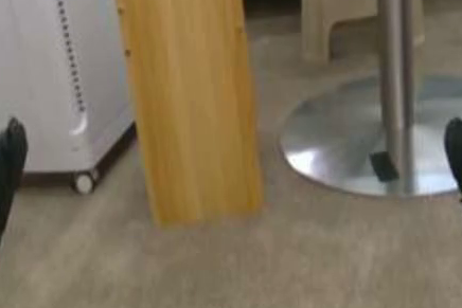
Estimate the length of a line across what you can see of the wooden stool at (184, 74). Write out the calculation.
Real span ≈ 22.5 cm
Opposite edges: (130, 81), (250, 67)
Span in the image = √((250 - 130)² + (81 - 67)²) = 121 px
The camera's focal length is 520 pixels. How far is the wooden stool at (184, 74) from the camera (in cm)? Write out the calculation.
Depth = focal length · real span / span in the image = 520 · 22.5 / 121 = 96.7 cm
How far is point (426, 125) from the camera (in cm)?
111.1
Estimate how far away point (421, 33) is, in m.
1.569
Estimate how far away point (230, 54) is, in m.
0.931
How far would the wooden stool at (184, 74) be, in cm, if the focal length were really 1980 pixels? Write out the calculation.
Depth = focal length · real span / span in the image = 1980 · 22.5 / 121 = 368.2 cm
